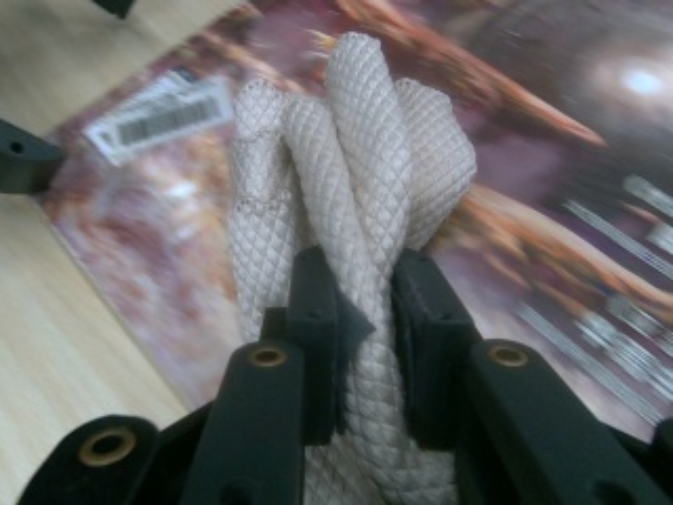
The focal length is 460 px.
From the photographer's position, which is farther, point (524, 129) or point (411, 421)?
point (524, 129)

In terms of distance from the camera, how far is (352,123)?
0.298 ft

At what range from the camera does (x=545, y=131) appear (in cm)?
13.6

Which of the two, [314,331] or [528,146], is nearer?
[314,331]

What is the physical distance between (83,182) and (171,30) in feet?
0.236

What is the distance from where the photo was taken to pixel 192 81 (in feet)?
0.483

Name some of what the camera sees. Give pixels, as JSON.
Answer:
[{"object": "rope", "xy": [350, 179]}]

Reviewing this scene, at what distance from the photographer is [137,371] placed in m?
0.115

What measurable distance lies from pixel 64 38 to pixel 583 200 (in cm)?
18.7

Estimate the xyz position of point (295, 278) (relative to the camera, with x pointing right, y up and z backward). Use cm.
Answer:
(-0.7, -0.5, -8.0)

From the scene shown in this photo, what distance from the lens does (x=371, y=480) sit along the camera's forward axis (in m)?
0.076

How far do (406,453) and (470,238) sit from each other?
0.213ft

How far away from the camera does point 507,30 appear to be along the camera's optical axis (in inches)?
6.01

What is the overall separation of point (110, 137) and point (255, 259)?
8.1cm

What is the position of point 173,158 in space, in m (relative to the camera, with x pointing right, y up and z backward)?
(-0.049, 0.028, -0.135)

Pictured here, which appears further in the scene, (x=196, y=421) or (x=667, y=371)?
(x=667, y=371)

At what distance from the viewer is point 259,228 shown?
91mm

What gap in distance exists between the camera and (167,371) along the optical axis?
110 mm
